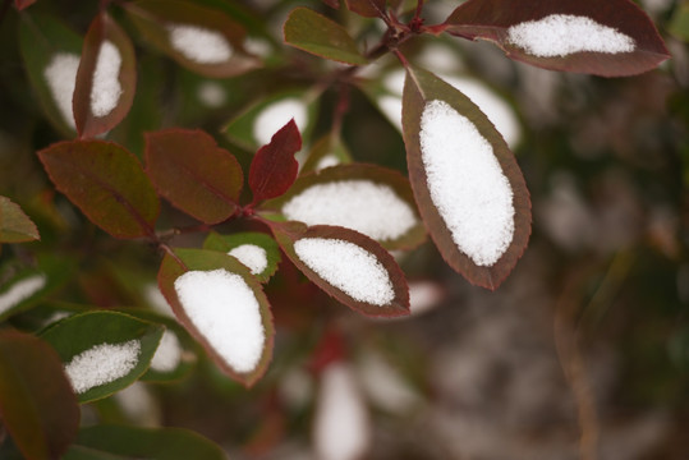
- Between the leaf @ (464,180) and point (194,56), how far is it?
- 8.5 cm.
- closer to camera: point (174,363) or the leaf @ (464,180)?
- The leaf @ (464,180).
- Point (418,173) is how far from the camera?
- 20.0 cm.
- distance point (86,368) and point (174,363)
- 3.0 cm.
- Between point (194,56) and point (86,368), what's closest to the camera?
- Point (86,368).
